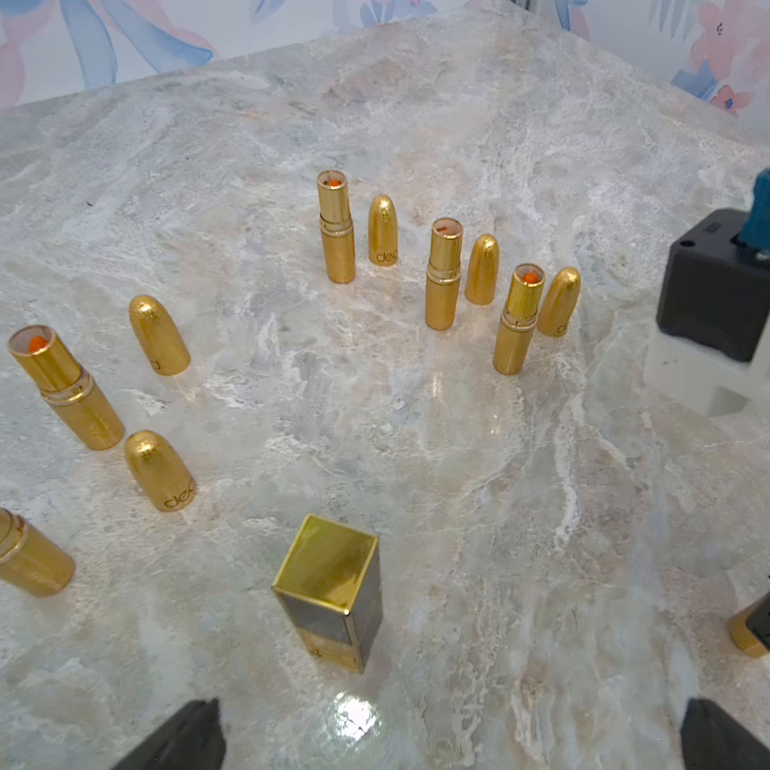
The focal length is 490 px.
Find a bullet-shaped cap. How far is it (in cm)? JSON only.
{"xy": [160, 472], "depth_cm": 20.4}
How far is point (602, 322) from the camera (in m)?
0.321
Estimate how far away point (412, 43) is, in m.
0.528
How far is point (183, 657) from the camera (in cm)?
19.1
